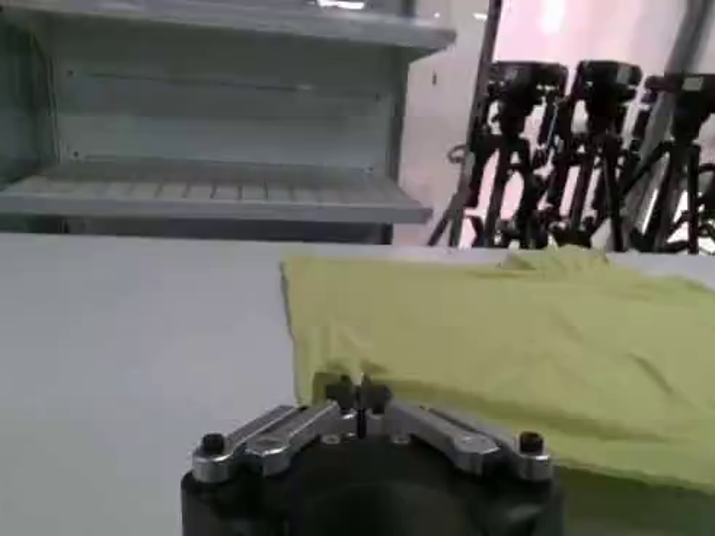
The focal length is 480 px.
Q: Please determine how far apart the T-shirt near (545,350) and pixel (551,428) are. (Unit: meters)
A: 0.105 m
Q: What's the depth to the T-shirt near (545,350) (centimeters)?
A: 41.2 cm
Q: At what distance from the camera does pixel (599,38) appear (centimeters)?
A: 168.7 cm
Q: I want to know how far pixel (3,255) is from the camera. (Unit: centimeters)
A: 47.4 cm
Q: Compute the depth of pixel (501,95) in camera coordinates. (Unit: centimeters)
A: 121.3 cm
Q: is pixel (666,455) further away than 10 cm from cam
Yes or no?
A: yes
